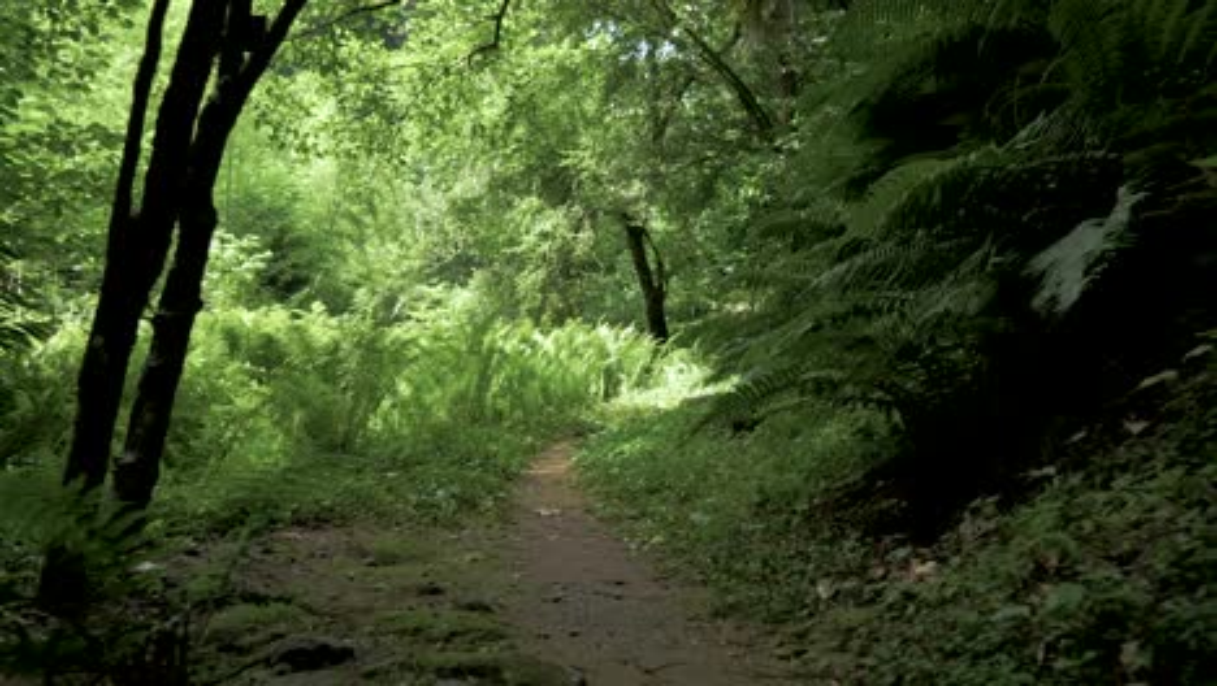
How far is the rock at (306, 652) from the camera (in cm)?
330.5
